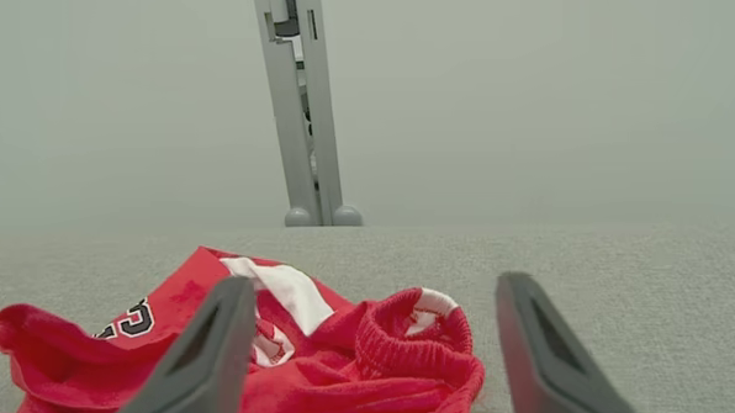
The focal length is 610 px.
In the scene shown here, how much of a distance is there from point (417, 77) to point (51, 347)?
1.857 ft

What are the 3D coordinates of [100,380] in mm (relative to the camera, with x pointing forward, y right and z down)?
(284, -127, 84)

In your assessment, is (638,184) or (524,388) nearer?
(524,388)

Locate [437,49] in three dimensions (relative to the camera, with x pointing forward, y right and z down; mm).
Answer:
(741, 83, -184)

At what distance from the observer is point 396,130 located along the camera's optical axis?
31.06 inches

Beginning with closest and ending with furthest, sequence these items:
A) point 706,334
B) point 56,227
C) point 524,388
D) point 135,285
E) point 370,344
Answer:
point 524,388 < point 370,344 < point 706,334 < point 135,285 < point 56,227

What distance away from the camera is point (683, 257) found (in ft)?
1.323

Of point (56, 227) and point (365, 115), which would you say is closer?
point (365, 115)

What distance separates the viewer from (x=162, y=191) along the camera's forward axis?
87.2 cm

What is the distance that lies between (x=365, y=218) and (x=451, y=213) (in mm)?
116

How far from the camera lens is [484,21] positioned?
0.721 m

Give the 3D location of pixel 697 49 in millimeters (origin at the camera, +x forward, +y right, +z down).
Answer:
(698, 369, -174)

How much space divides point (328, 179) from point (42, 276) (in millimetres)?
439

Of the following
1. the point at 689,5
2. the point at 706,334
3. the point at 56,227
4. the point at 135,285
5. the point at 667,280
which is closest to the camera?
the point at 706,334

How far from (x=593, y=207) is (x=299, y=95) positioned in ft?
1.323

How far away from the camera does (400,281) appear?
0.394 metres

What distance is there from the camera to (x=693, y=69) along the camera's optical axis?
70.7cm

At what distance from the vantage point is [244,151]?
83.0 cm

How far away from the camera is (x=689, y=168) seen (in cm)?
75.1

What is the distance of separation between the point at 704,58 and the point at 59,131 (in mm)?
829

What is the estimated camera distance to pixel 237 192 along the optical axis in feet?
2.812

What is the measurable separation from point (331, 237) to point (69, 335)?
228 millimetres
